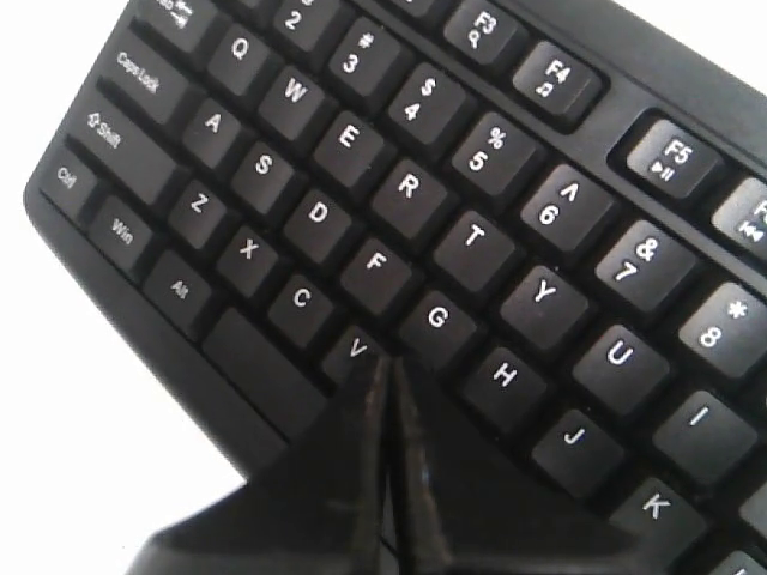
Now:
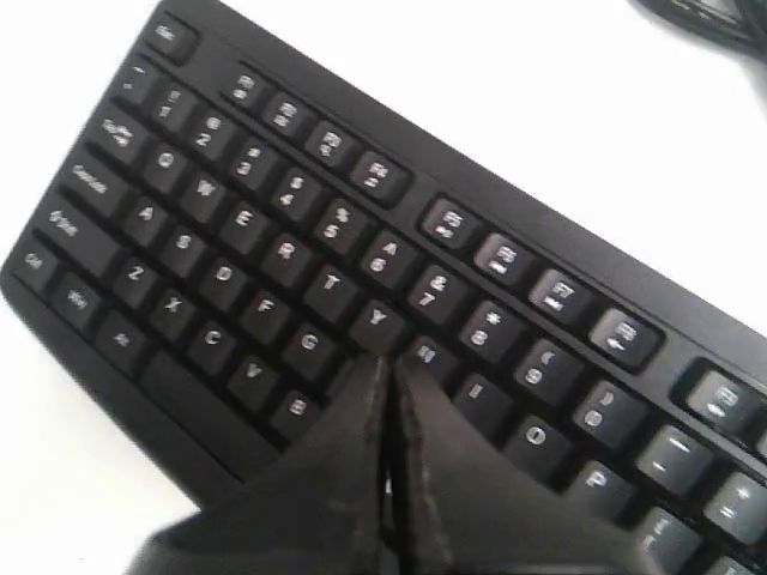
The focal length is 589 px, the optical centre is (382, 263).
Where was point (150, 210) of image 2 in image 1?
[218, 118]
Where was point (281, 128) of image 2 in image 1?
[409, 5]
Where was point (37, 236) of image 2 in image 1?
[71, 146]
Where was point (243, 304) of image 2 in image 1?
[345, 257]
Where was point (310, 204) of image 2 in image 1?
[448, 119]
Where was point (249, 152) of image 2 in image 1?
[359, 40]
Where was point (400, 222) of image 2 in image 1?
[584, 152]
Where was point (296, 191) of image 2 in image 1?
[426, 99]
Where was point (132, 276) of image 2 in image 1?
[194, 206]
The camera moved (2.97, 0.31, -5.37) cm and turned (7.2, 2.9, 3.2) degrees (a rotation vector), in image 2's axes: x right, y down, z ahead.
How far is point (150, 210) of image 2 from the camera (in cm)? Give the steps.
Match in image 1: (218, 118)
Lens distortion: small
With the camera's turn undone = (218, 118) rotated by (-7.2, -2.9, -3.2) degrees = (184, 203)
Disparity in x = 184 - 150 = 34 px
Pixels from centre = 184 - 382 = -198 px
Depth = (focal length * move right - pixels from centre * move ahead) / disparity = (589 * 2.97 - (-198) * (-5.37)) / 34 = (1749.33 - 1063.26) / 34 = 686.07 / 34 = 20.2 cm
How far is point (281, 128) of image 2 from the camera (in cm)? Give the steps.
Match in image 1: (409, 5)
Lens distortion: small
With the camera's turn undone = (409, 5) rotated by (-7.2, -2.9, -3.2) degrees = (367, 89)
Disparity in x = 367 - 281 = 86 px
Pixels from centre = 367 - 382 = -15 px
Depth = (focal length * move right - pixels from centre * move ahead) / disparity = (589 * 2.97 - (-15) * (-5.37)) / 86 = (1749.33 - 80.55) / 86 = 1668.78 / 86 = 19.4 cm
